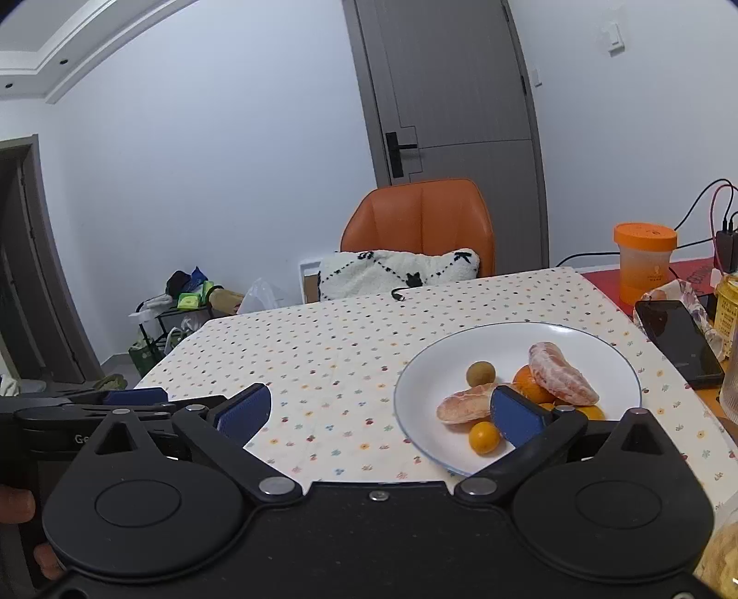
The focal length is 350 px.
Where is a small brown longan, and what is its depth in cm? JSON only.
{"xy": [480, 373], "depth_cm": 30.2}
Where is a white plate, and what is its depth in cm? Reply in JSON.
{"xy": [613, 369], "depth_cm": 24.7}
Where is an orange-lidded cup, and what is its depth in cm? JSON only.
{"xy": [643, 263], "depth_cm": 36.3}
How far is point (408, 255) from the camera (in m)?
0.96
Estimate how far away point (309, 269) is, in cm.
185.7
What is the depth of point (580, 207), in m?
1.28
